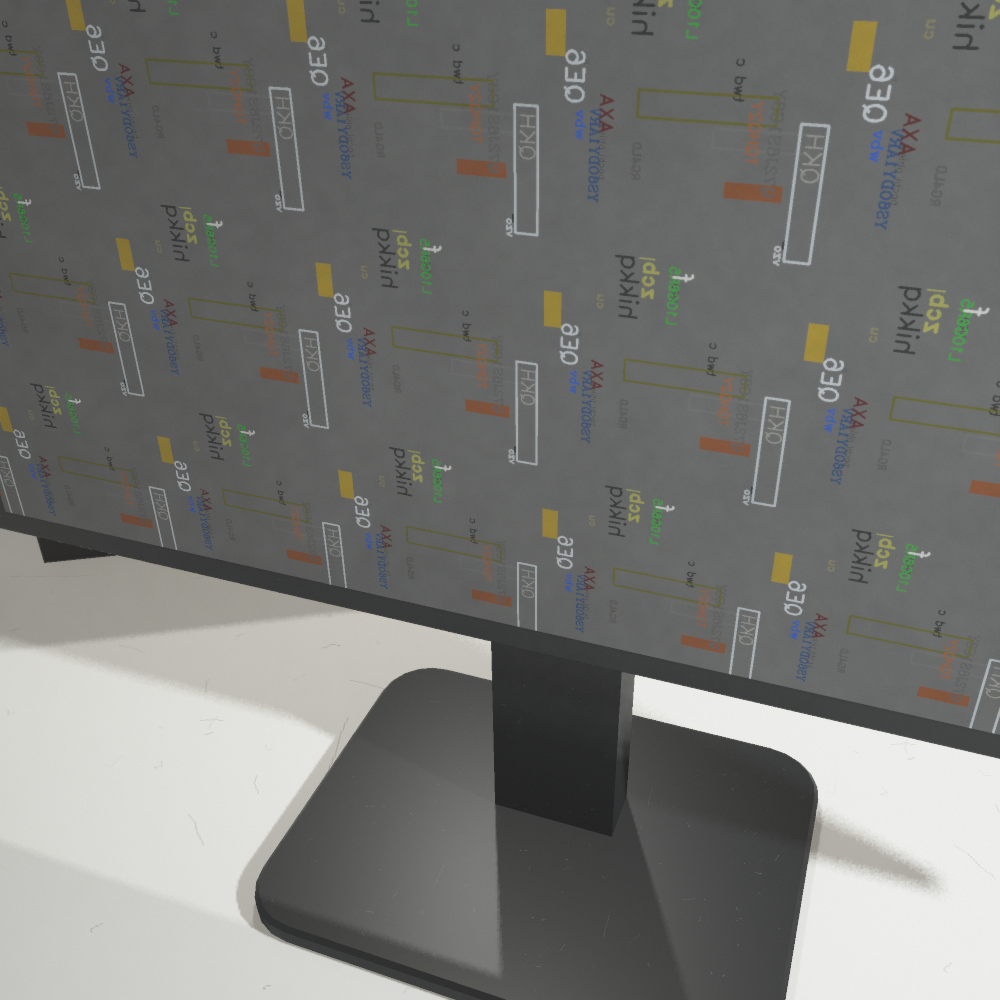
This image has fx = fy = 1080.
the point at (161, 557) to the point at (222, 776) straight line (cm) = 12
camera depth of the point at (713, 181) (cm) = 31
closest to lens, the point at (91, 273) or the point at (366, 841) = point at (91, 273)
the point at (657, 221) camera depth (cm) = 32
lens-to-point at (222, 776) distance (cm) = 52
d(the point at (366, 841), the point at (247, 208)) (cm) = 27
distance between the point at (657, 221) and the point at (91, 273) (cm) = 22
closer: the point at (247, 208) or the point at (161, 557) = point at (247, 208)
